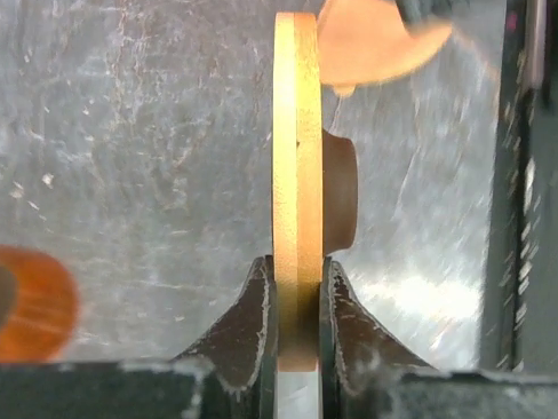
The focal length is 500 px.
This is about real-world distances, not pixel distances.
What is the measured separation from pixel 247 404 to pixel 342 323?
53mm

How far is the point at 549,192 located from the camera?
1.283 feet

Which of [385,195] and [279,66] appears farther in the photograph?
[385,195]

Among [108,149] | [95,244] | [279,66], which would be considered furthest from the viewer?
[108,149]

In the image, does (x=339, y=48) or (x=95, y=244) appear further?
(x=339, y=48)

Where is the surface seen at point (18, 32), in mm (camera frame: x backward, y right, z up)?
(-448, -230, 157)

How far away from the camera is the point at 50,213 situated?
392 millimetres

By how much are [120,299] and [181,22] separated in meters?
0.250

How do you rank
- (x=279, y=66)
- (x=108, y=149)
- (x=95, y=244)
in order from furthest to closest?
1. (x=108, y=149)
2. (x=95, y=244)
3. (x=279, y=66)

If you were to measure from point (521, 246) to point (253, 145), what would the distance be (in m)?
0.230

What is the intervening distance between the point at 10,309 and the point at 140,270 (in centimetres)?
9.9

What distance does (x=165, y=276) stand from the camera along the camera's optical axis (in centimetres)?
37.5

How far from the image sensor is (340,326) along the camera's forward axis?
3.58 inches

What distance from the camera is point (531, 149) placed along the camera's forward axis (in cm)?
40.4

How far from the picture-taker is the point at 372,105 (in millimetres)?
421

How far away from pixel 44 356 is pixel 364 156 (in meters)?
0.279

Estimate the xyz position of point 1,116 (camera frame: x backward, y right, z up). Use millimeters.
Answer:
(-421, -229, 77)

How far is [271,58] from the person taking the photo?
1.437 ft

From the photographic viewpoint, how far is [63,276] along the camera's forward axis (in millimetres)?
372

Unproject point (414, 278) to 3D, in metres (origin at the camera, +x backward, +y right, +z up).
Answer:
(-0.372, 0.104, -0.053)

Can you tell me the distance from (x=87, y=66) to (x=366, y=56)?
243 mm

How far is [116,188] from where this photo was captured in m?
0.399

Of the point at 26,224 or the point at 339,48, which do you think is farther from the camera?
the point at 339,48
